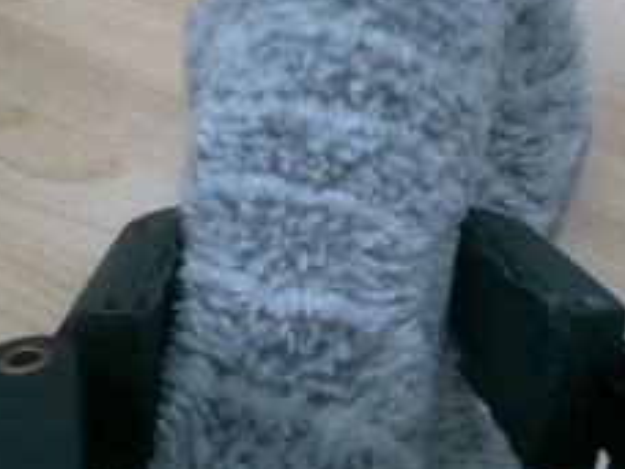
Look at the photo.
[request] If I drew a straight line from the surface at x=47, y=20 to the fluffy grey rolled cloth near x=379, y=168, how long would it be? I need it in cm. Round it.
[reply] 14 cm or so.
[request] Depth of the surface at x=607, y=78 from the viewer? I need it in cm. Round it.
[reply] Somewhere near 15 cm.
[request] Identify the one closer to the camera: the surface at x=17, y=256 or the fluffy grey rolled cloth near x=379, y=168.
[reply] The fluffy grey rolled cloth near x=379, y=168 sits closer.
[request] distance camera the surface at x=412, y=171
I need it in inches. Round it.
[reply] Looks like 3 in.
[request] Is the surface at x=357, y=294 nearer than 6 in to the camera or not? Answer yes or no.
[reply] yes
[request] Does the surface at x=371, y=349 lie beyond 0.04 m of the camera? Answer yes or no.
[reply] yes
